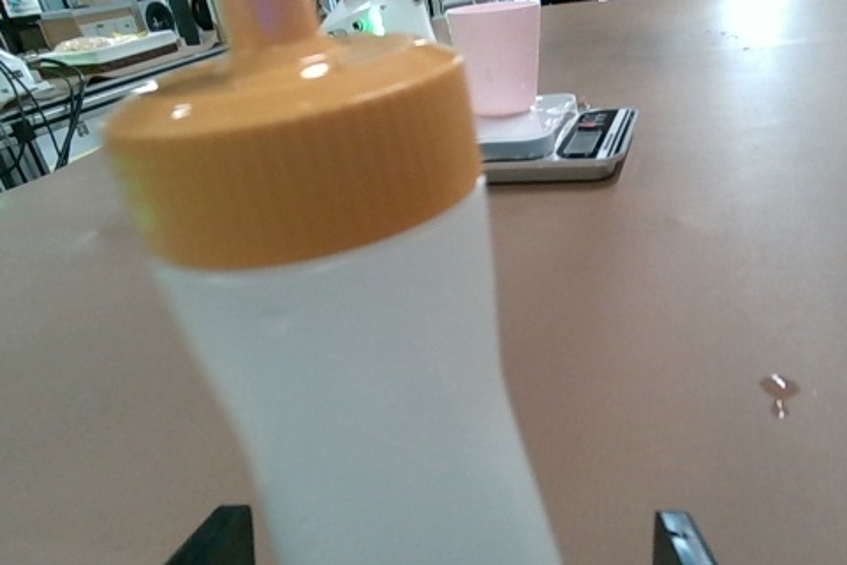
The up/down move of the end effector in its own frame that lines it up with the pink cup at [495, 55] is 0.19 metres up.
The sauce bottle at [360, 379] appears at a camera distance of 0.10 metres.
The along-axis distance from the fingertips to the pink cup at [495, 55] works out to 0.39 metres.
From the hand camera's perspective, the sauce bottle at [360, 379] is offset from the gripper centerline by 0.05 metres up.
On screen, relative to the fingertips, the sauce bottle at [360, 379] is higher.
